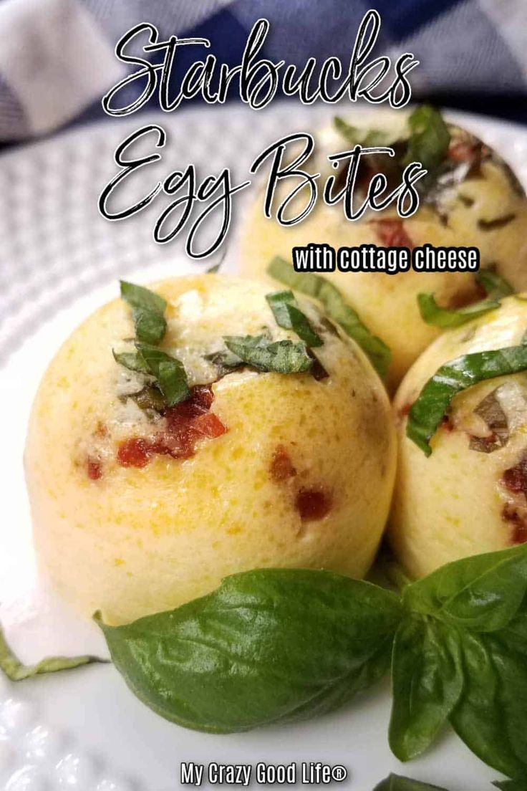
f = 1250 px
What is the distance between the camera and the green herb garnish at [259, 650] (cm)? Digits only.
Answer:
16.3
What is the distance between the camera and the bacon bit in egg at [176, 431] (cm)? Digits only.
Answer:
17.2
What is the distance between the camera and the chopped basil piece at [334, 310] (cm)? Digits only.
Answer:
20.7
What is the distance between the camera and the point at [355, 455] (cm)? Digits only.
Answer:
17.9
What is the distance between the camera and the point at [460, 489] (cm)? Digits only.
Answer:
18.1
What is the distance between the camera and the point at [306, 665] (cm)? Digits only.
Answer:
16.4
